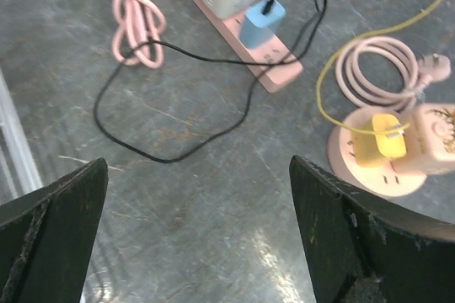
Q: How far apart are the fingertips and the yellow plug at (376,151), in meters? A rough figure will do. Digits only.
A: 0.23
